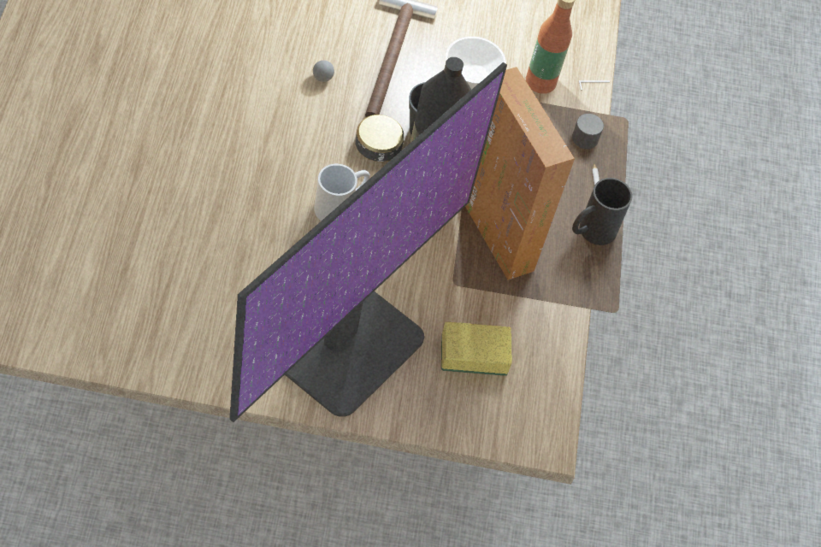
**Question:** How far does the camera sit from the mug located at (604, 211) (m)?
**Answer:** about 2.58 m

**Question:** What distance is the spot at (306, 245) from the camera at (m)?
**Answer:** about 2.02 m

**Question:** Tell me the distance from the viewpoint to the bowl located at (475, 57). I need it in m.
**Answer:** about 2.85 m

**Question:** Distance from the spot at (633, 529) to the bowl located at (475, 57) (m)?
**Answer:** about 0.99 m

**Question:** What distance is the bottle located at (551, 49) from the camera at (m)?
**Answer:** about 2.74 m

